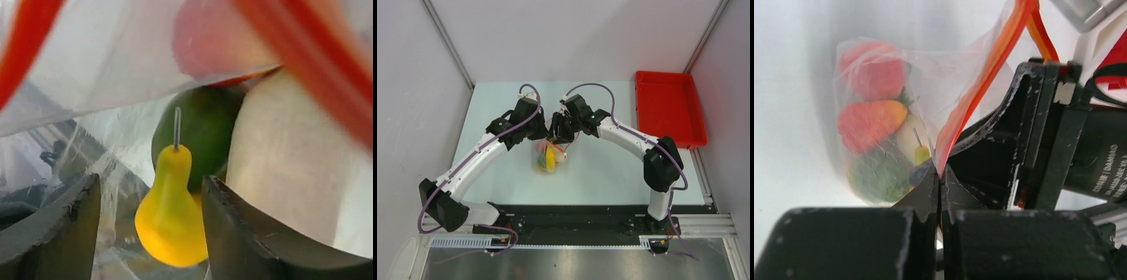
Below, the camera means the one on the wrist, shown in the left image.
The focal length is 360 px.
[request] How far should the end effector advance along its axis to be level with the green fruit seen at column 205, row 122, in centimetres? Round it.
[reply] Approximately 7cm.
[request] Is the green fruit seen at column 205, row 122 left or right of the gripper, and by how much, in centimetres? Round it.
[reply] 4cm to the right or so.
